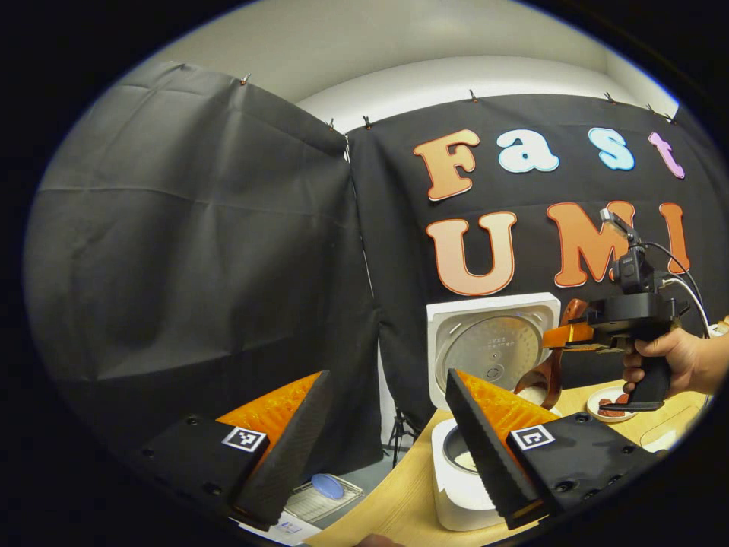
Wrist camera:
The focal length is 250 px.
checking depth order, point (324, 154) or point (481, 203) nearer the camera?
From the camera's viewpoint, the closer of point (324, 154) and point (481, 203) is point (481, 203).
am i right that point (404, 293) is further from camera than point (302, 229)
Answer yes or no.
Yes.
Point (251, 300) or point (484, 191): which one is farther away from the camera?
Of point (251, 300) and point (484, 191), the one with the larger depth is point (484, 191).
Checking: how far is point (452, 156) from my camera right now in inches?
The z-distance from the camera to point (452, 156) is 32 inches.
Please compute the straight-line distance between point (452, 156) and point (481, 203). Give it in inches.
The actual distance between point (452, 156) and point (481, 203) is close to 10 inches.
